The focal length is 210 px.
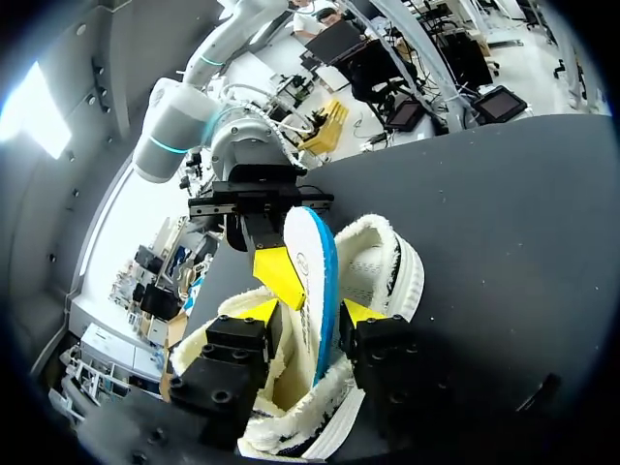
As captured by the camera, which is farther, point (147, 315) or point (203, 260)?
point (147, 315)

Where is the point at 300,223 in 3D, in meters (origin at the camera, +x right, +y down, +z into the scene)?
(-0.006, -0.002, 0.111)

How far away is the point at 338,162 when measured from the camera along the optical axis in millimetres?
327

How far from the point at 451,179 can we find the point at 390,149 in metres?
0.11

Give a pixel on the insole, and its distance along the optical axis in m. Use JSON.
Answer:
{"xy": [312, 281], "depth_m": 0.101}

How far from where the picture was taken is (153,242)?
338.8 centimetres

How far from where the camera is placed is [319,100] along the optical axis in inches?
157.61

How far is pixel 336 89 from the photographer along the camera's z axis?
3.46 m

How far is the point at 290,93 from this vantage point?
5.05m

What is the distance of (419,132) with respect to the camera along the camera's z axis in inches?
32.97

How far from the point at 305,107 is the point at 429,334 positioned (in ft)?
17.69

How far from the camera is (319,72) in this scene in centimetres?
323.0

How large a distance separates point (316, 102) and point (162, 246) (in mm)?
4698

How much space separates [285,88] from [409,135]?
221.12 inches

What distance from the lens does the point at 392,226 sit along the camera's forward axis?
188 mm

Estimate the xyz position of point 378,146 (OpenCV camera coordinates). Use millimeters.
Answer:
(562, -680, 1577)

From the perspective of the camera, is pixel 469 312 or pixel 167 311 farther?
pixel 167 311

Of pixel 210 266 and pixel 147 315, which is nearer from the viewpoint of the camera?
pixel 210 266
